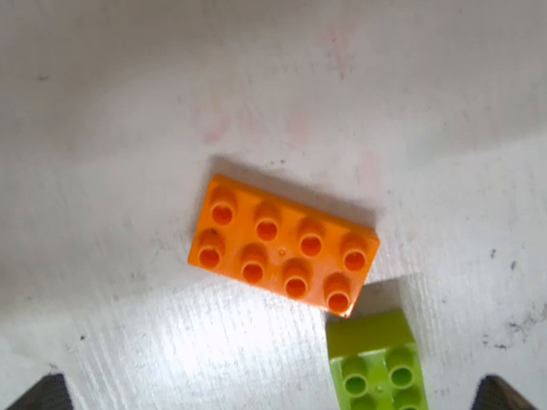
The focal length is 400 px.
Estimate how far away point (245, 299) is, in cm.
16.5
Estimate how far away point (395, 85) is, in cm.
14.5
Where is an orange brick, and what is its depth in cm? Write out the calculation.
Position in the image: (275, 245)
Edges: (199, 217), (365, 277)
Apparent size = sqrt((365 - 199)^2 + (277 - 217)^2) = 177 px
True size ≈ 6.5 cm
Distance from the camera = focal length * true size / apparent size = 400 * 6.5 / 177 = 14.7 cm
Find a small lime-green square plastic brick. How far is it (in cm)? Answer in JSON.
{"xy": [375, 360], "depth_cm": 14.8}
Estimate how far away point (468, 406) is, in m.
0.175
